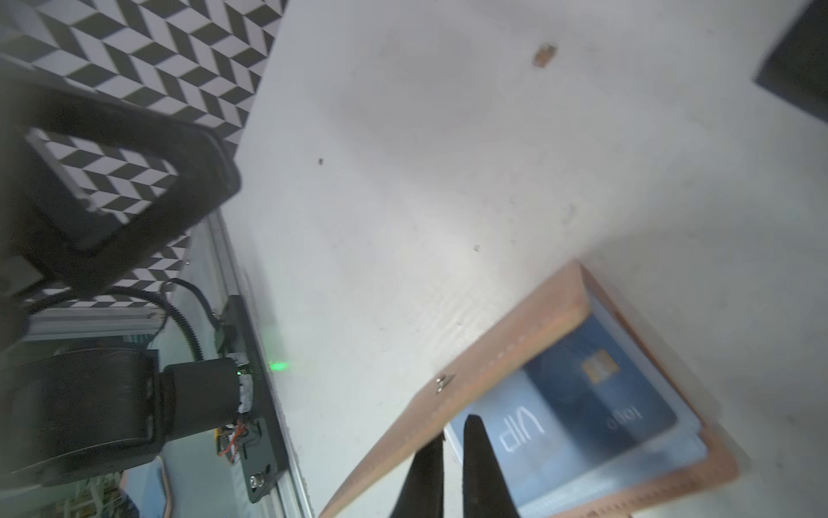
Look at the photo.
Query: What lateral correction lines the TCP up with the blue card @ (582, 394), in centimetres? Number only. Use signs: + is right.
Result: 6.2
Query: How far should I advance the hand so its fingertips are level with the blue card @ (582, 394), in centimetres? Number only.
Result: 2.0
